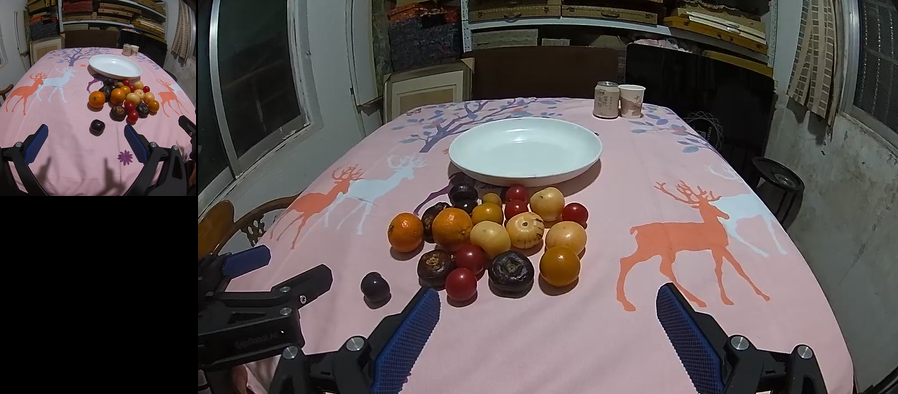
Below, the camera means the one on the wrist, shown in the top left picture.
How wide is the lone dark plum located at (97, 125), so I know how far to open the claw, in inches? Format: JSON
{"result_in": 1.3}
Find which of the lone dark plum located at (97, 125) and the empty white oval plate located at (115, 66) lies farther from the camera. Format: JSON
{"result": "empty white oval plate"}
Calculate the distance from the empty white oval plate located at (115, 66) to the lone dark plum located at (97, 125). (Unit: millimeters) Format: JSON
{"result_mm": 351}
